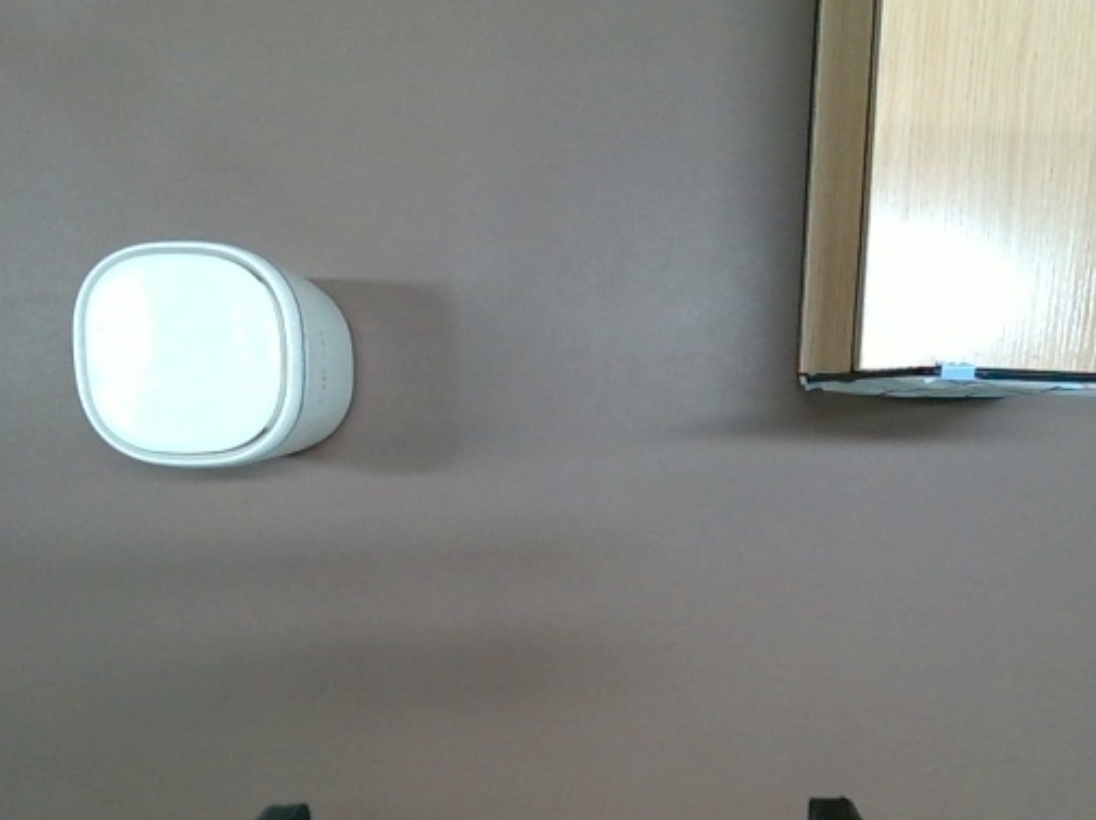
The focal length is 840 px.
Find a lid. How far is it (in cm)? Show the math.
Pixel: (181, 328)
Edge pixels: (176, 454), (185, 250)
Size in the image = sqrt((185 - 176)^2 + (454 - 250)^2) = 204 px
Real size ≈ 11.9 cm
Distance = focal length * real size / size in the image = 840 * 11.9 / 204 = 49.0 cm
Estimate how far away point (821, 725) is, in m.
0.66
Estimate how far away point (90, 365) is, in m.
0.49
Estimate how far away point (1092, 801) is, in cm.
66.7
